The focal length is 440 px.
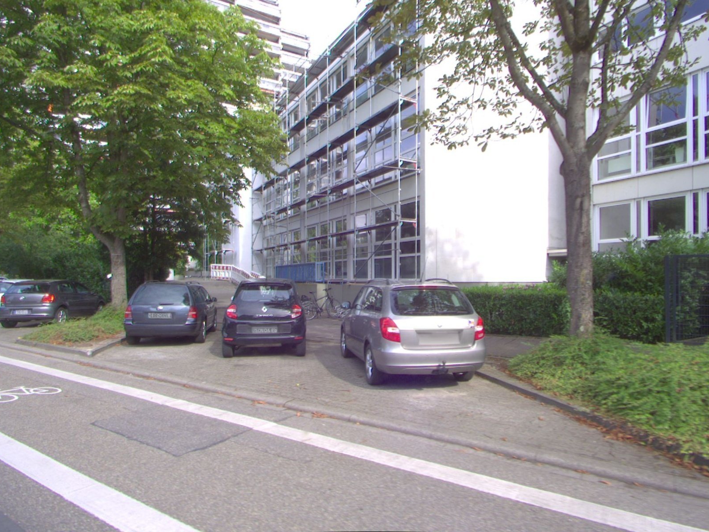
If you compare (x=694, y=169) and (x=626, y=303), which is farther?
(x=694, y=169)

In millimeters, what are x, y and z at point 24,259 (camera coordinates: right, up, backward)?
(-20578, 379, -28027)

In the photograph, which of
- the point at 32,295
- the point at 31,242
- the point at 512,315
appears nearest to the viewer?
the point at 512,315

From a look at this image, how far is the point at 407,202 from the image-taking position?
16.1 metres

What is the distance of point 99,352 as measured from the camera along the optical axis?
9.00 meters

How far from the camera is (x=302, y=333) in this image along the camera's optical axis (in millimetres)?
8591

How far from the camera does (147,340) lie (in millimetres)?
10928

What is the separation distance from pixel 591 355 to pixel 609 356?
0.22 meters

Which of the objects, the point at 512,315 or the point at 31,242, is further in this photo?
the point at 31,242

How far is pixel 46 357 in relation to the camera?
8870 mm

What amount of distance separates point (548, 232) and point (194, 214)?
49.4ft

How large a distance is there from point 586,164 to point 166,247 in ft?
60.2

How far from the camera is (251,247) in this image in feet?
101

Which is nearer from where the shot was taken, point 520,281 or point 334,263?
point 520,281

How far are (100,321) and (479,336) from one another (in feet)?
34.6

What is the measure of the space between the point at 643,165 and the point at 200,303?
15.4 metres

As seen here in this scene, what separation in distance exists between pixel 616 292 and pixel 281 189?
66.7 feet

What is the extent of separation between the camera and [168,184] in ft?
52.8

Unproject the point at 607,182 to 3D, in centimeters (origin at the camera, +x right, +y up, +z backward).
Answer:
(965, 308, -1629)

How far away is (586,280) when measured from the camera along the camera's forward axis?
6.37m

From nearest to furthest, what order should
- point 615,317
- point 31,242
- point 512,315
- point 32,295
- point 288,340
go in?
point 288,340 → point 615,317 → point 512,315 → point 32,295 → point 31,242

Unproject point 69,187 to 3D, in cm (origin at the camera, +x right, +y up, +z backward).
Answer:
(-1044, 277, -1647)

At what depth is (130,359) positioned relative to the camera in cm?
838
